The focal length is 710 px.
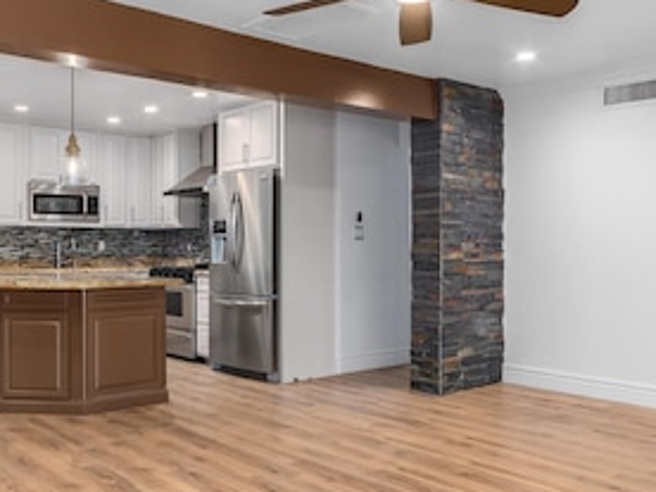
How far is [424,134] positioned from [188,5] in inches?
102

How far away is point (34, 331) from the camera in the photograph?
5.12 meters

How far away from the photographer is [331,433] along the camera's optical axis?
465 cm

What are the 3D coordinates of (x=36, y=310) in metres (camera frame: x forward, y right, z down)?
(5.09, -2.10, 0.46)

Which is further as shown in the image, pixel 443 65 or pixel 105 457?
pixel 443 65

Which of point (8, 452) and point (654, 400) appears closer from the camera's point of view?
point (8, 452)

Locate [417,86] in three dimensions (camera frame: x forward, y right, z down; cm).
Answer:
(579, 72, -130)

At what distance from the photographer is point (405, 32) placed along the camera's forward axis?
10.5 ft

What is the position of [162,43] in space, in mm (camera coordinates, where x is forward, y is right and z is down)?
(4186, -985, -1202)

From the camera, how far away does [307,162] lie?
641 centimetres

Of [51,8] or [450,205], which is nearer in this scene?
[51,8]

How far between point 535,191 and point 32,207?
521cm

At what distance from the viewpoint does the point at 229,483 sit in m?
3.67

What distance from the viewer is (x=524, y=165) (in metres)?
6.28

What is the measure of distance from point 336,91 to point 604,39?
1.88m

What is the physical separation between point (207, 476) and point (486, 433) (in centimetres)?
189

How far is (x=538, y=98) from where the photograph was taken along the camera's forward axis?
20.3 ft

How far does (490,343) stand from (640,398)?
4.24 feet

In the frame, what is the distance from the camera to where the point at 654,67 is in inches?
213

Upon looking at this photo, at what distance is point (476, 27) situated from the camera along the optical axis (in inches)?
177

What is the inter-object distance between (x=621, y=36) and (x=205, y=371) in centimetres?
457

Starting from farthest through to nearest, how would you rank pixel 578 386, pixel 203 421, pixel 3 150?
pixel 3 150
pixel 578 386
pixel 203 421

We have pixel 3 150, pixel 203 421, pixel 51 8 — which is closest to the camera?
pixel 51 8
